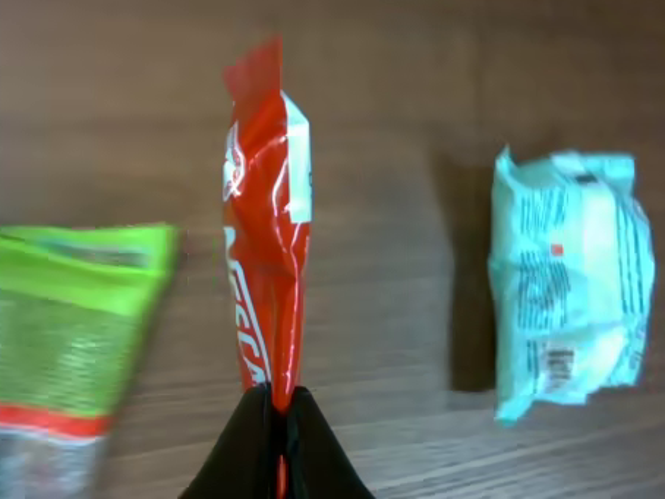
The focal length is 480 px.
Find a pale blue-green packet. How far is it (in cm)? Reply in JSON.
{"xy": [570, 262], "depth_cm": 22.0}
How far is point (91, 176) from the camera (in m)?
0.20
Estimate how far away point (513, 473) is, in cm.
24.5
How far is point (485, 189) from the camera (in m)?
0.24
